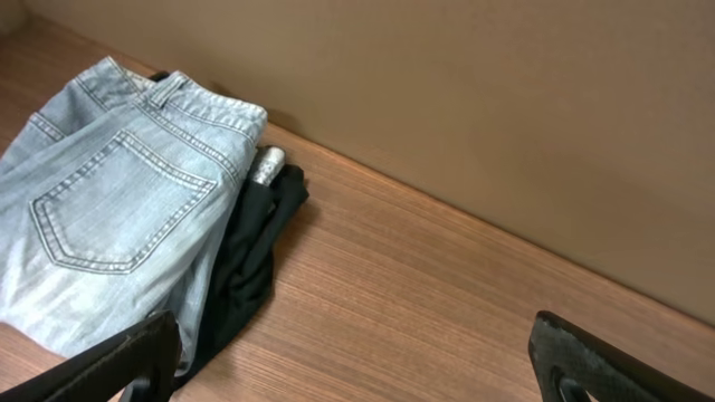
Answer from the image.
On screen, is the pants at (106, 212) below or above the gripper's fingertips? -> Above.
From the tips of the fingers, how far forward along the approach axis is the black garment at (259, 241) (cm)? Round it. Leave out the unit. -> 24
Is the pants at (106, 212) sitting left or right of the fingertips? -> left
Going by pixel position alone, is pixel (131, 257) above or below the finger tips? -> Above.
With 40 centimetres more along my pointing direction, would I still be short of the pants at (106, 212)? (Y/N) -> N.
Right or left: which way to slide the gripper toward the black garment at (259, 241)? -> left
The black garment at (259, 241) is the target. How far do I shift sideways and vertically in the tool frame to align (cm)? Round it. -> 10 left, 13 down
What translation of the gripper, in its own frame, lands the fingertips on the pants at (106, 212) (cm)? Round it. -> 24 left, 9 down, 23 forward
